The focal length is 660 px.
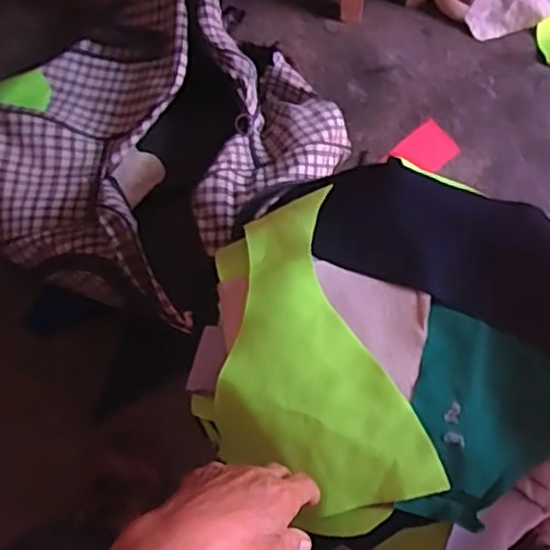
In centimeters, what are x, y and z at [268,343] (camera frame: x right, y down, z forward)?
(-0.5, 5.3, 50.4)

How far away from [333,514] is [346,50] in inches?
25.89

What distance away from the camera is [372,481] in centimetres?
47.9

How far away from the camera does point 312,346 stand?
0.50 metres

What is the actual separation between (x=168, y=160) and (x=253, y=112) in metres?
0.13

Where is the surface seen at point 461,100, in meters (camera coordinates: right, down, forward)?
(0.261, -0.243, 0.930)

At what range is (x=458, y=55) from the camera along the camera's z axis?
0.96 m

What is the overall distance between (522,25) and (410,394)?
0.70m

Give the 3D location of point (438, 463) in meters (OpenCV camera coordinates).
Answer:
(0.120, 0.138, 0.471)

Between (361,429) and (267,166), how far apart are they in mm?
430

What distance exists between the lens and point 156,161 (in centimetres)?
85.7

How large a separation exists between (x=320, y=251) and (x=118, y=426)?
0.42 meters

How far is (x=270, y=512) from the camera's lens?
1.243ft

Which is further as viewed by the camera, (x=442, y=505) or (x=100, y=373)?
(x=100, y=373)

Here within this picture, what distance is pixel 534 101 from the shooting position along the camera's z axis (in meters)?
0.93

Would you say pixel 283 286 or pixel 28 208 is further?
pixel 28 208

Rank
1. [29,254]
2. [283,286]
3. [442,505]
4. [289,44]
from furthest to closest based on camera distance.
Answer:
[289,44] > [29,254] > [283,286] > [442,505]

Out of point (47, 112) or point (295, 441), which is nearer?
point (295, 441)

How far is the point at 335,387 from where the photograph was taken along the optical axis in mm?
491

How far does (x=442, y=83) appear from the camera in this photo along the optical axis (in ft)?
3.09

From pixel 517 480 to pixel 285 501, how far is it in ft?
0.61

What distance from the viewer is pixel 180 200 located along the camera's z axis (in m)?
0.91

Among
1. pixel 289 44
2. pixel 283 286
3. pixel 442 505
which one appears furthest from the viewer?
pixel 289 44
